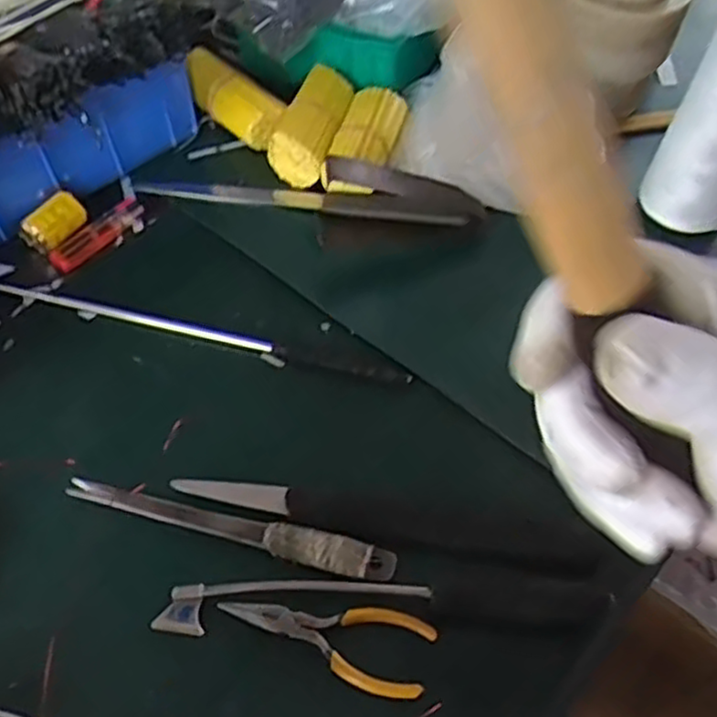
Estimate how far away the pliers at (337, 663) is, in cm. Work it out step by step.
Edge pixels: (217, 604), (424, 690)
Actual size across the line of sight ≈ 12.7 cm
Apparent size = sqrt((424 - 217)^2 + (690 - 604)^2) = 224 px
Focal length ≈ 730 px
Depth = focal length * actual size / apparent size = 730 * 12.7 / 224 = 41.4 cm
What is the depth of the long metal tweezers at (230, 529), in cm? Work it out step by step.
Edge pixels: (67, 487), (396, 569)
Actual size across the line of sight ≈ 20.4 cm
Apparent size = sqrt((396 - 67)^2 + (569 - 487)^2) = 339 px
Depth = focal length * actual size / apparent size = 730 * 20.4 / 339 = 43.9 cm
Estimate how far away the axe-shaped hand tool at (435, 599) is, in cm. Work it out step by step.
Edge pixels: (164, 608), (613, 602)
Actual size across the line of sight ≈ 25.5 cm
Apparent size = sqrt((613 - 164)^2 + (608 - 602)^2) = 449 px
Depth = focal length * actual size / apparent size = 730 * 25.5 / 449 = 41.5 cm
